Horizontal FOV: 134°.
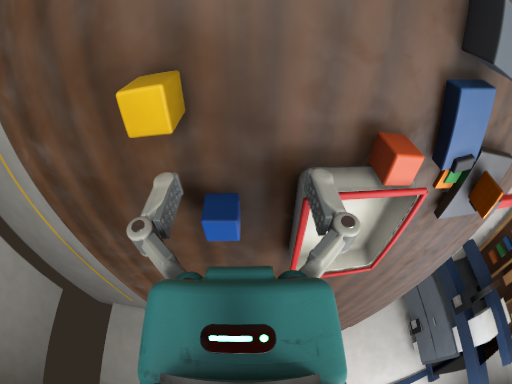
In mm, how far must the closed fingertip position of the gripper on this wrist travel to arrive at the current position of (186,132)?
54

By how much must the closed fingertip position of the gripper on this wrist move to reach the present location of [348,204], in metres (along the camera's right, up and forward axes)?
(0.092, -0.018, 0.069)

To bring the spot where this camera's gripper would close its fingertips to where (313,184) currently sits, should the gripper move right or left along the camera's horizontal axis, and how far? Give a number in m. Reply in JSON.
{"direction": "right", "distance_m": 0.036}

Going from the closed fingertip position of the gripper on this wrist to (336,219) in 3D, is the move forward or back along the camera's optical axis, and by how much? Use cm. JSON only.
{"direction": "back", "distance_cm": 3.0}

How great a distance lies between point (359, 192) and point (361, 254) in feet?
0.47

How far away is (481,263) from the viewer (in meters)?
1.93

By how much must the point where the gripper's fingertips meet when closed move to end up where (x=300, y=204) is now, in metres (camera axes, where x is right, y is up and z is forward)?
(0.041, -0.016, 0.041)

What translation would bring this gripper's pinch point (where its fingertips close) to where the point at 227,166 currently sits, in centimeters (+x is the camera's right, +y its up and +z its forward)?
(-1.4, 1.2, 3.9)

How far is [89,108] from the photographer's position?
11.6 cm

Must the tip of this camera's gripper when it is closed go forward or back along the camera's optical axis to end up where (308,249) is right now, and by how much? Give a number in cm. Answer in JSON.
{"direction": "forward", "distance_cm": 12.3}

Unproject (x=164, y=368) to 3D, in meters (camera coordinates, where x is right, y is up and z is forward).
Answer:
(-0.023, -0.044, 0.039)

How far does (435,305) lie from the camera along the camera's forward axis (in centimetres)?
246.0

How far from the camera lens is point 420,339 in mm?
2574

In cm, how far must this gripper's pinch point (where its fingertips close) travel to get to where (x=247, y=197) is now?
6.4

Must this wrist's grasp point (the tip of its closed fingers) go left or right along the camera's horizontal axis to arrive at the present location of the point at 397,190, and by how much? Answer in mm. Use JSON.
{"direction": "right", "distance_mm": 107}

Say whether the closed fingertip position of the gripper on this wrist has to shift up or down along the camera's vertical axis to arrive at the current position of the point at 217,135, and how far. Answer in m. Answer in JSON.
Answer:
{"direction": "up", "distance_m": 0.031}

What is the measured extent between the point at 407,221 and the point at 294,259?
108 mm

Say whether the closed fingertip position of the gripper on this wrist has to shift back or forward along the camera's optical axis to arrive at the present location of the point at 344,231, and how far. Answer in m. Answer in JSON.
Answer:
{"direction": "back", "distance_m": 0.035}

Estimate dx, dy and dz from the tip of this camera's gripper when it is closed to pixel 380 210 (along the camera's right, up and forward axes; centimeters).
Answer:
(13.4, -2.6, 7.8)

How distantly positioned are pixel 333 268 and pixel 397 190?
131 mm
